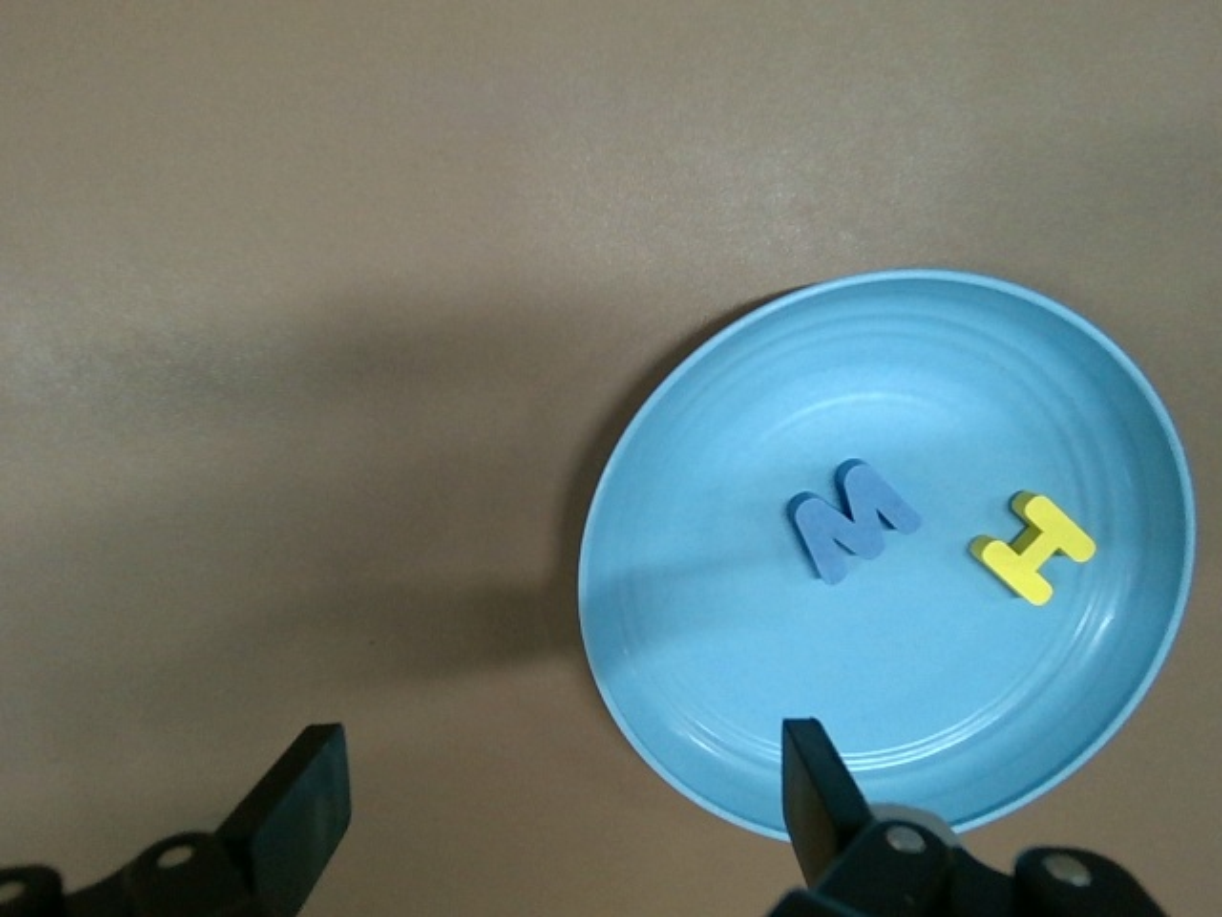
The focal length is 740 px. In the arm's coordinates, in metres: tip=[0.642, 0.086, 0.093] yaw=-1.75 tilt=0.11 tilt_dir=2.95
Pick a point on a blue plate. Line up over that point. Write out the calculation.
Blue plate: pixel (707, 631)
Going straight down, the gripper lands at: (578, 600)
Error right in the image ≈ 0.044 m
Error up in the image ≈ -0.022 m
Image right, in the arm's axes = (cos(yaw), sin(yaw)) = (cos(-1.75), sin(-1.75)) = (-0.178, -0.984)
Image up, in the arm's axes = (-sin(yaw), cos(yaw)) = (0.984, -0.178)
Move = error right × image right + error up × image up = 0.044 × (-0.178, -0.984) + (-0.022) × (0.984, -0.178) = (-0.029, -0.039) m
Target = tip + move = (0.642, 0.086) + (-0.029, -0.039) = (0.613, 0.047) m
Distance to move = √((-0.029)² + (-0.039)²) = 0.049 m
Lined up before moving (within 0.02 m)? 0.049 ≥ 0.02, so no
